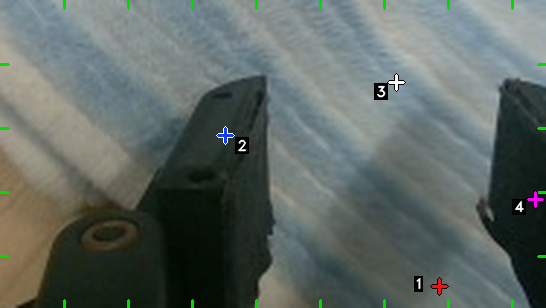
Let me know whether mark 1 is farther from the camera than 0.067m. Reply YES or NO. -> YES
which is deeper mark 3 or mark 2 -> mark 3
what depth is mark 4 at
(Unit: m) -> roughly 0.083m
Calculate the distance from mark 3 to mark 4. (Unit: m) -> roughly 0.048m
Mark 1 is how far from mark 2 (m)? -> roughly 0.056m
